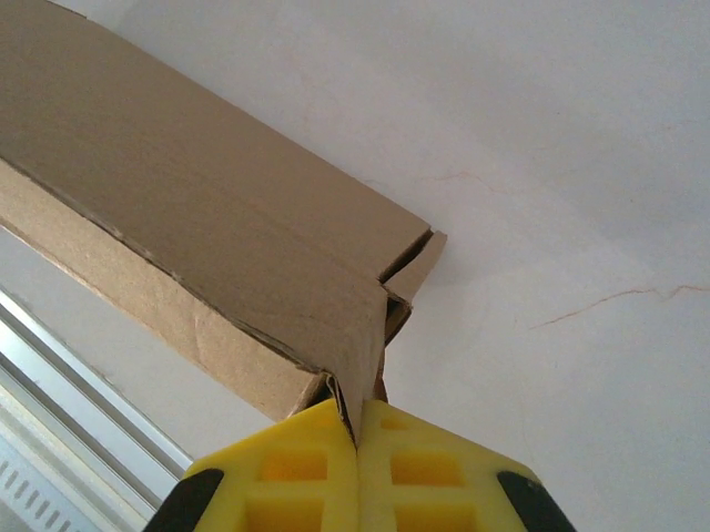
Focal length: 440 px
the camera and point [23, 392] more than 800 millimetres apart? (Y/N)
N

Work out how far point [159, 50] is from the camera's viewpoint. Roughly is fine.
30 centimetres

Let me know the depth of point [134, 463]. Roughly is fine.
31 centimetres

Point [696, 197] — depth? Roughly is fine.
25 centimetres

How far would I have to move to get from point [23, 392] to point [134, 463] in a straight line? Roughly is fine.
10 centimetres

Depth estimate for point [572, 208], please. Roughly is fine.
26 centimetres

